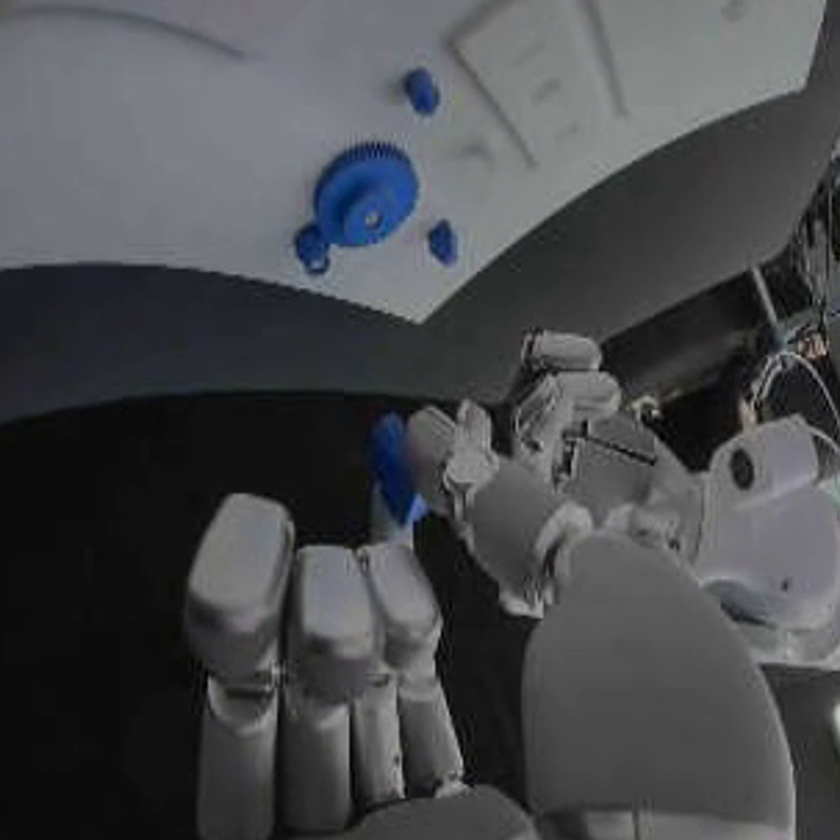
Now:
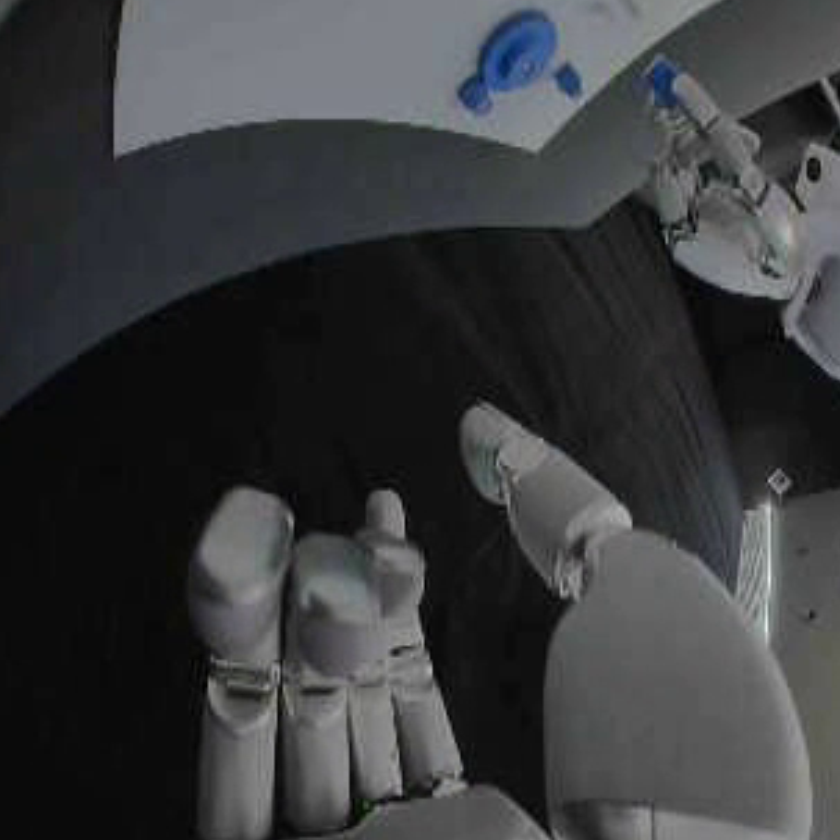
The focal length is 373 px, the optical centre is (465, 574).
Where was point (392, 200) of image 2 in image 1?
[241, 356]
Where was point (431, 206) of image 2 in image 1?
[296, 366]
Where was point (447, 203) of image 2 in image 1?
[318, 365]
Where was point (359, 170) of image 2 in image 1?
[186, 320]
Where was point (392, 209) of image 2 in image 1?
[244, 364]
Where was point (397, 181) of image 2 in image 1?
[243, 336]
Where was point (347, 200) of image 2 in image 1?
[181, 351]
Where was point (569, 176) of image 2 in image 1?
[471, 351]
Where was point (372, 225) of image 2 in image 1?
[223, 379]
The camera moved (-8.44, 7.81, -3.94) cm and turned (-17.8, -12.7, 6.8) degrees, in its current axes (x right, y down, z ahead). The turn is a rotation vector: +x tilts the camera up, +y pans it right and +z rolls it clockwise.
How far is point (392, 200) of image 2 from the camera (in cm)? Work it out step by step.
Match in image 1: (241, 356)
Lens distortion: too large to triangulate
Depth: about 28.6 cm
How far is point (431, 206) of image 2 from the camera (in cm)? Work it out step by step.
Match in image 1: (296, 366)
Lens distortion: too large to triangulate
Depth: about 33.4 cm
